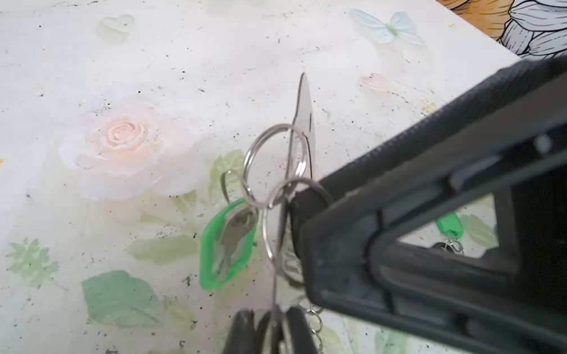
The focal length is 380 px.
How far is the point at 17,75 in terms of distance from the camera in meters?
0.322

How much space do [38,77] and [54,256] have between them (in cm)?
17.3

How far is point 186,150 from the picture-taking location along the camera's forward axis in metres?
0.317

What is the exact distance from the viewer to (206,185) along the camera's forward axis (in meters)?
0.302

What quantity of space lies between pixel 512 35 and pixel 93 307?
0.720 metres

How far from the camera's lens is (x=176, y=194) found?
11.48 inches

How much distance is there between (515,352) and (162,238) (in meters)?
0.228

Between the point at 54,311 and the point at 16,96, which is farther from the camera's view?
the point at 16,96

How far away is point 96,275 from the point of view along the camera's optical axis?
0.244 metres

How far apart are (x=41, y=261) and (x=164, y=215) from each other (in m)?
0.078

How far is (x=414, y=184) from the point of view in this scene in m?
0.078

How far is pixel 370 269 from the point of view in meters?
0.083

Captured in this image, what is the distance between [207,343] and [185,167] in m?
0.126

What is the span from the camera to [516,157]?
76 mm

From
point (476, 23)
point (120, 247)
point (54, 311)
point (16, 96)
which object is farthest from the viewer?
point (476, 23)

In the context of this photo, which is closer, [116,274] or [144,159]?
[116,274]

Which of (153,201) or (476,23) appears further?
(476,23)

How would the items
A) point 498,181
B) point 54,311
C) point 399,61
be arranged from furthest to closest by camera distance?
1. point 399,61
2. point 54,311
3. point 498,181

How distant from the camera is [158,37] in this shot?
1.310ft

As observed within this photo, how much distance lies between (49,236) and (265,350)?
219 millimetres

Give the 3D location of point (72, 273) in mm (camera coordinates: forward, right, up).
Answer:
(242, -132, -54)

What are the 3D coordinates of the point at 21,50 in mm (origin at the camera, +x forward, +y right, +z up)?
(340, -251, 113)

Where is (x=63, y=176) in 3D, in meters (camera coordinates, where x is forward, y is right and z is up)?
(0.277, -0.163, 0.002)
